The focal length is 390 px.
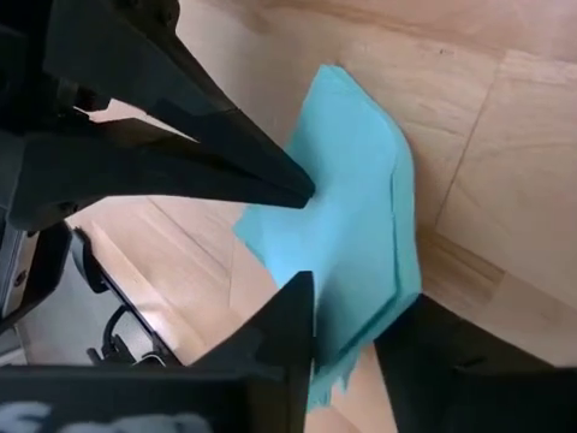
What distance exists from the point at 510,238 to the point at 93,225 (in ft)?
1.022

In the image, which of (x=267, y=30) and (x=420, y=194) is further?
(x=267, y=30)

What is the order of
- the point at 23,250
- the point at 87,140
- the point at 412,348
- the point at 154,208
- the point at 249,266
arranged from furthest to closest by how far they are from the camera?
1. the point at 154,208
2. the point at 249,266
3. the point at 23,250
4. the point at 87,140
5. the point at 412,348

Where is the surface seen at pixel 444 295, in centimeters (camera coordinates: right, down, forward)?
(4.4, 2.2, 10.8)

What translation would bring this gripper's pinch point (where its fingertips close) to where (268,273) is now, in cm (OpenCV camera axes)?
(-2.3, 0.5, 5.7)

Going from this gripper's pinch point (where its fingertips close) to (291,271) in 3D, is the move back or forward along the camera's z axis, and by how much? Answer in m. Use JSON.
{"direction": "forward", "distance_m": 0.027}

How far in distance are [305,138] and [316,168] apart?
0.43 inches

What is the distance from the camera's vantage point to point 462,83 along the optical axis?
0.089 m

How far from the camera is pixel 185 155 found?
11.2cm

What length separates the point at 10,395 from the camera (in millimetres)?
36

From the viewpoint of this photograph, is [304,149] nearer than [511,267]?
No

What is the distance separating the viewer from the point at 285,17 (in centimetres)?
12.1

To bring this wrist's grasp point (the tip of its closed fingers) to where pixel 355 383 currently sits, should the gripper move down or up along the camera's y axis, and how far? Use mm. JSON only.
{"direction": "down", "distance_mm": 44}

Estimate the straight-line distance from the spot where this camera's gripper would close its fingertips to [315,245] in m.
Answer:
0.018

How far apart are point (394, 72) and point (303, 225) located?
5.6 cm

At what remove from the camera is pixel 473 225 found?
96 mm

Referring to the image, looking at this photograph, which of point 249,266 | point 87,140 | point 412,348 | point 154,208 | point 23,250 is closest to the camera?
point 412,348

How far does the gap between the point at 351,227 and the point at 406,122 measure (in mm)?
32

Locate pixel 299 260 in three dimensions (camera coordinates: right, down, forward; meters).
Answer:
(0.004, 0.015, 0.131)

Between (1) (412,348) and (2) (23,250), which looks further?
(2) (23,250)

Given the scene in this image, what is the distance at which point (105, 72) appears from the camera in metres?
0.097

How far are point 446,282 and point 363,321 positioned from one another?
33 mm

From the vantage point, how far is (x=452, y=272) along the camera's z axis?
10.4cm

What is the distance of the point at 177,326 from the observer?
0.832 feet

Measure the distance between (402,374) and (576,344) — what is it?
43mm

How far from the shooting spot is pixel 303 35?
118mm

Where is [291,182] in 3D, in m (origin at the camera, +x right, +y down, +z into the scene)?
(0.001, -0.010, 0.117)
